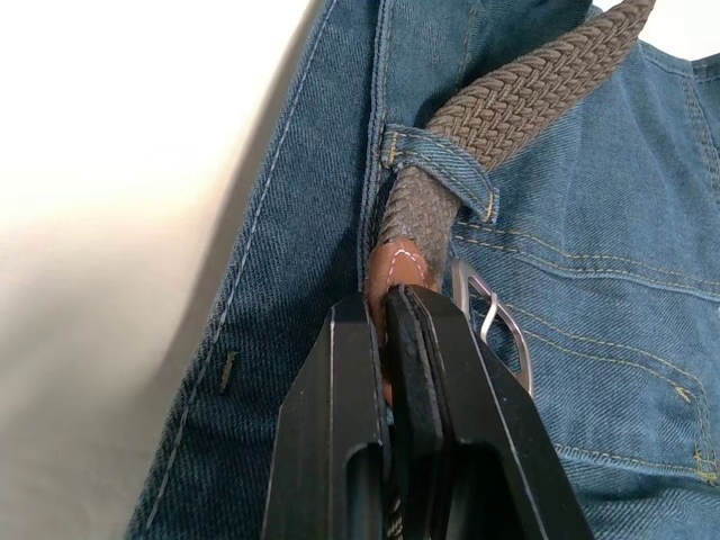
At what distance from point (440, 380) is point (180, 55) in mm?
110

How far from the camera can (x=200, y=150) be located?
0.116 meters

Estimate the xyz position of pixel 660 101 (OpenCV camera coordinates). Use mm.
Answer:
(168, -92, 245)

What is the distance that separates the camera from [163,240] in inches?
4.20

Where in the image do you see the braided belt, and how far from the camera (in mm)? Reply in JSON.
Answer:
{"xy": [506, 106], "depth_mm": 130}

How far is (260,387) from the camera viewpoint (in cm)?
9.6

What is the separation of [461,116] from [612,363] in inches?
3.99

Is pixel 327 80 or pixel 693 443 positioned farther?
pixel 693 443

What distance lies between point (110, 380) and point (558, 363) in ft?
0.413

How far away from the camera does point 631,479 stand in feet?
0.466

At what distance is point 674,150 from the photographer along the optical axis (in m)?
0.238

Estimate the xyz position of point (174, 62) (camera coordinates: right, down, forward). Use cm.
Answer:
(-5.0, -5.5, 11.9)

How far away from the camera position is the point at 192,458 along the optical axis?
3.49 inches

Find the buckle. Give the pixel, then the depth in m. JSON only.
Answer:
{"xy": [489, 321], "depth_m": 0.123}

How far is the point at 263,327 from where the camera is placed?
0.100 meters

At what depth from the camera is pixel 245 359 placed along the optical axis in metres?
0.097

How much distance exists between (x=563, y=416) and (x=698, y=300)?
116 millimetres

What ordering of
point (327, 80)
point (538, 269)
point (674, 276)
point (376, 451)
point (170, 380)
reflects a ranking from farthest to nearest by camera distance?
point (674, 276) > point (538, 269) > point (327, 80) > point (170, 380) > point (376, 451)

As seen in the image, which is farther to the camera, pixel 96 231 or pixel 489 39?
pixel 489 39
